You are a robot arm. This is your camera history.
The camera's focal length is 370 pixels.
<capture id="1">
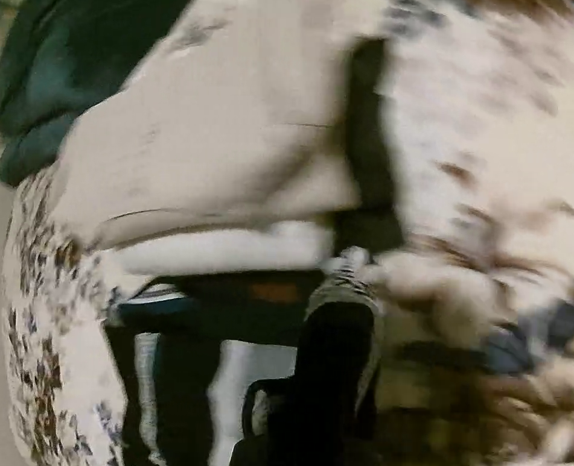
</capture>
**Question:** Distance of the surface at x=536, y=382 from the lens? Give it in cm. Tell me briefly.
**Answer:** Depth: 13.6 cm.

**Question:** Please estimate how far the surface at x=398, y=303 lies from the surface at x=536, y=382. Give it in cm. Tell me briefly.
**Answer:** My estimate is 8.3 cm.

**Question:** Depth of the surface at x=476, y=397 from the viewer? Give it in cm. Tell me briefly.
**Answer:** That's 15.2 cm.

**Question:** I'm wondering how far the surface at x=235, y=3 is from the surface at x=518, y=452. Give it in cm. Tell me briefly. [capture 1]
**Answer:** 46.2 cm or so.

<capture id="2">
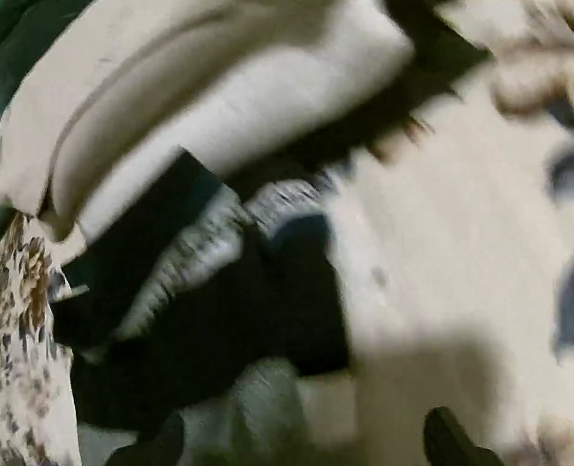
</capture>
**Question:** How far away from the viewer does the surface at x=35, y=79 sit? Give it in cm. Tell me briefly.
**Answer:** The depth is 24.1 cm.

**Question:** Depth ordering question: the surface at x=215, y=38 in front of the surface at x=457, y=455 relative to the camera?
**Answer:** no

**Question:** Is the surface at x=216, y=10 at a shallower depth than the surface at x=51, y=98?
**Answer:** yes

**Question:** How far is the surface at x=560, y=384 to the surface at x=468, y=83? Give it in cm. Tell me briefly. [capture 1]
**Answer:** The distance is about 16.1 cm.

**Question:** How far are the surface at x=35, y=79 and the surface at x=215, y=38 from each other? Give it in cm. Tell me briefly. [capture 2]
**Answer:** roughly 18.6 cm

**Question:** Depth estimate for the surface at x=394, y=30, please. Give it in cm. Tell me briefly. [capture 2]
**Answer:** Maybe 16.9 cm.

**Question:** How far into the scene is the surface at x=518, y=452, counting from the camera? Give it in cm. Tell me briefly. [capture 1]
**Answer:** 13.1 cm or so.

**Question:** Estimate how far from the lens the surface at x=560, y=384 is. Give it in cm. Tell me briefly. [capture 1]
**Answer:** The depth is 12.9 cm.

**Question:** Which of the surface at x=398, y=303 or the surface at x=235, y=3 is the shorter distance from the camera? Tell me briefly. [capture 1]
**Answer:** The nearer one is the surface at x=398, y=303.

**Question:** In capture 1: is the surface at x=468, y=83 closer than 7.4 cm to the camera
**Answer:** no

